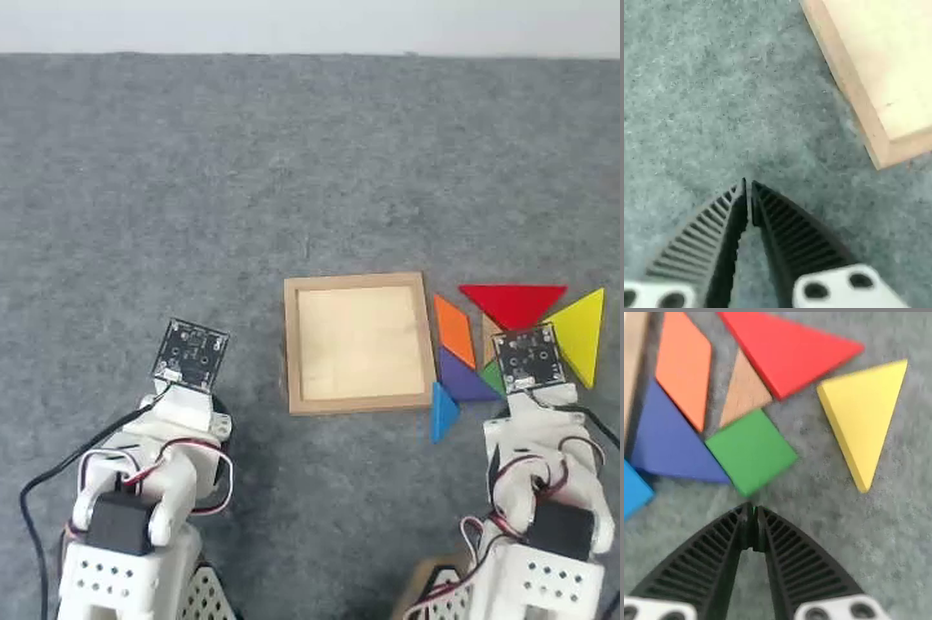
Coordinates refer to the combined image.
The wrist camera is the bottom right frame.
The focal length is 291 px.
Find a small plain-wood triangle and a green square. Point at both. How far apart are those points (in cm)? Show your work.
Small plain-wood triangle: pixel (743, 391), depth ≈ 15.4 cm
Green square: pixel (751, 449), depth ≈ 14.8 cm
Difference across the image ≈ 3.1 cm
Depth difference = 15.4 - 14.8 = 0.6 cm
Distance = √(difference across the image² + depth difference²) = √(3.1² + 0.6²) = 3.2 cm
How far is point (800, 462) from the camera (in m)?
0.163
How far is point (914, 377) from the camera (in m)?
0.198
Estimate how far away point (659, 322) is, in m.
0.157
